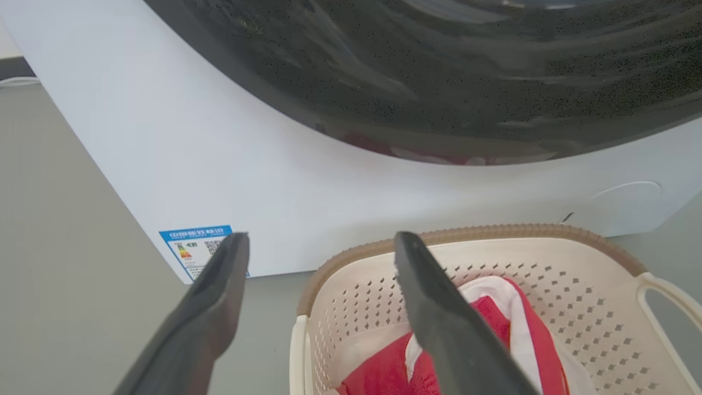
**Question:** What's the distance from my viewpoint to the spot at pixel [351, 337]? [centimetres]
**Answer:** 39.2 centimetres

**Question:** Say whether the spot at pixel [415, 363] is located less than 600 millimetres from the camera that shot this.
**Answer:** yes

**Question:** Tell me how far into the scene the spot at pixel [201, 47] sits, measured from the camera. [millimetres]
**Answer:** 168 millimetres

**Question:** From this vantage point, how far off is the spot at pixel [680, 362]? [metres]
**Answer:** 0.289 metres

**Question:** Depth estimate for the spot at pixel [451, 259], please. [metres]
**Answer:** 0.359 metres

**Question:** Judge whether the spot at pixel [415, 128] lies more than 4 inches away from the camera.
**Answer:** yes

